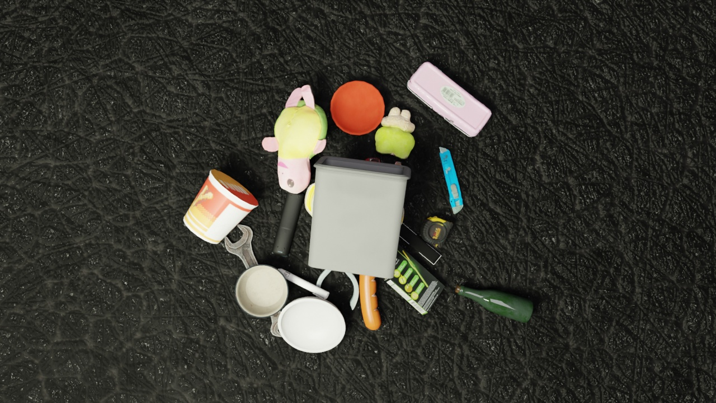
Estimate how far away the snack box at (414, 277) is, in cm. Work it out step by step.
Edges: (397, 253), (441, 293)
Physical size ≈ 13.4 cm
Size in the image = √((441 - 397)² + (293 - 253)²) = 59 px
Focal length ≈ 510 px
Distance from the camera = focal length × physical size / size in the image = 510 × 13.4 / 59 = 115.8 cm
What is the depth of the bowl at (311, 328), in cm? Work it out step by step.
Edges: (277, 325), (345, 325)
Physical size ≈ 15.3 cm
Size in the image = 345 - 277 = 68 px
Distance from the camera = focal length × physical size / size in the image = 510 × 15.3 / 68 = 114.8 cm
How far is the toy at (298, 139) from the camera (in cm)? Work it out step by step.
Edges: (308, 85), (295, 193)
Physical size ≈ 24.2 cm
Size in the image = √((308 - 295)² + (193 - 85)²) = 109 px
Distance from the camera = focal length × physical size / size in the image = 510 × 24.2 / 109 = 113.2 cm
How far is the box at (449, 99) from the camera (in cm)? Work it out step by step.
Edges: (414, 72), (483, 127)
Physical size ≈ 20.2 cm
Size in the image = √((483 - 414)² + (127 - 72)²) = 88 px
Distance from the camera = focal length × physical size / size in the image = 510 × 20.2 / 88 = 117.1 cm
